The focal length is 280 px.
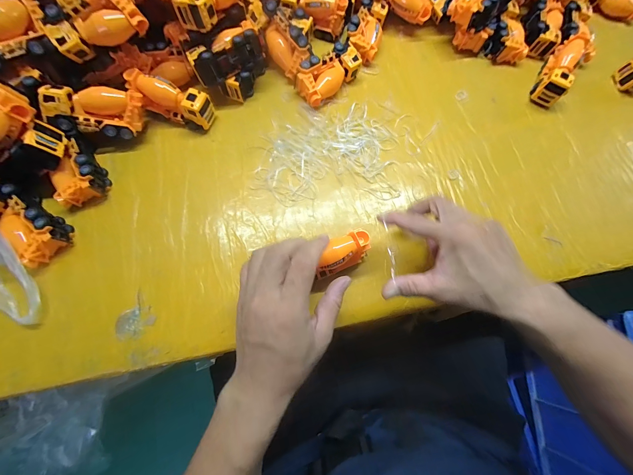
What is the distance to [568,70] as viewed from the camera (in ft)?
1.39

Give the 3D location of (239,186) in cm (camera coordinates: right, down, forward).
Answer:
(-10.3, -6.9, 38.0)

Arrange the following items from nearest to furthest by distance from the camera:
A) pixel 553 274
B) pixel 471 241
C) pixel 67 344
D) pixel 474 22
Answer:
pixel 471 241
pixel 67 344
pixel 553 274
pixel 474 22

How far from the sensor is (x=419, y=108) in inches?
17.27

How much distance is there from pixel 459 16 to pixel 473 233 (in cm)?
38.4

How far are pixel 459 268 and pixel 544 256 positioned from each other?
0.20 meters

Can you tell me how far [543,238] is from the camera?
38.0 cm

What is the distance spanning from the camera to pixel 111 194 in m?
0.37

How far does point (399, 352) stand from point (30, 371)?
0.44 meters

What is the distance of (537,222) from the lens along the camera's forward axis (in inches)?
15.22

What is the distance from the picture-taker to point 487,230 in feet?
0.91

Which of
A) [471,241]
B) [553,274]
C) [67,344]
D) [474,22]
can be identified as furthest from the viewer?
[474,22]

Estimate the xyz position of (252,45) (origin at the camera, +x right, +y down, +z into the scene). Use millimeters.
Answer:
(-87, -259, 379)

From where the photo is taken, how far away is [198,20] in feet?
1.14

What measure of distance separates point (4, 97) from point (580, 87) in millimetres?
782

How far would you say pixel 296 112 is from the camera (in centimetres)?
41.7

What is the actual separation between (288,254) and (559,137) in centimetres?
47.6

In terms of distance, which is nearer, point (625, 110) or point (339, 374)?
point (339, 374)

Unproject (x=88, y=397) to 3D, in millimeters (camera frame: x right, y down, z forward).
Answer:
(-495, 347, 611)

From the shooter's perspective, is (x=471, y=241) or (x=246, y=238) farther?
(x=246, y=238)

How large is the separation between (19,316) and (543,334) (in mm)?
530

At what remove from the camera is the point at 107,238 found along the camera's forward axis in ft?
1.15

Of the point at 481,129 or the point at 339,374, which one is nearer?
the point at 339,374
